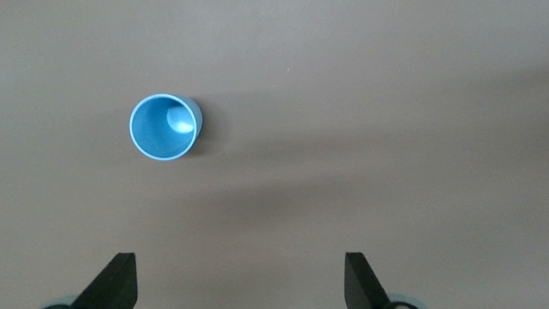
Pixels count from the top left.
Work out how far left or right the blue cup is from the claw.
12.9 cm left to line up with the blue cup.
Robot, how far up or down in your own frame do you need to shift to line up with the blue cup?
You need 3.9 cm up.
